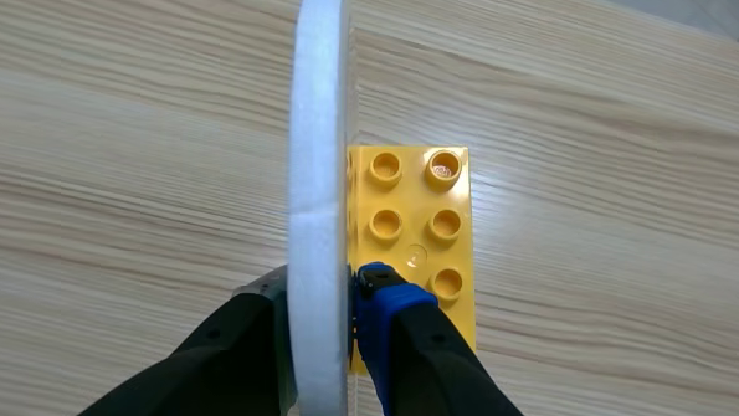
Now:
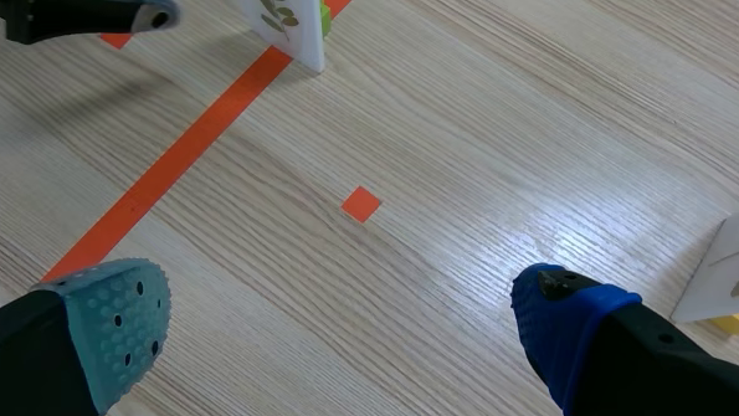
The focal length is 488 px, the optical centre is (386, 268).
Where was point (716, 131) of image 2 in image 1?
hidden
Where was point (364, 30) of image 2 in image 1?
out of view
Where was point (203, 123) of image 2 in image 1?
out of view
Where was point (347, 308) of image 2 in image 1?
out of view
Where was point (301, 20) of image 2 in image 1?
out of view
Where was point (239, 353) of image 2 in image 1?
out of view
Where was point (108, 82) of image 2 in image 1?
out of view
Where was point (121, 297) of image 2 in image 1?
on the gripper
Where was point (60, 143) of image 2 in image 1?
out of view
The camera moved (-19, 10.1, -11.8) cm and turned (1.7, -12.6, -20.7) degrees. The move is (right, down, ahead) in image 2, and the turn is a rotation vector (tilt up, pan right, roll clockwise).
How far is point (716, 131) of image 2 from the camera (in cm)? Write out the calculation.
Same point in image 1: hidden, so can't triangulate
Depth: about 35.5 cm
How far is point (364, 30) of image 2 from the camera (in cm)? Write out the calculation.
Same point in image 1: out of view, so can't triangulate
Depth: about 36.3 cm
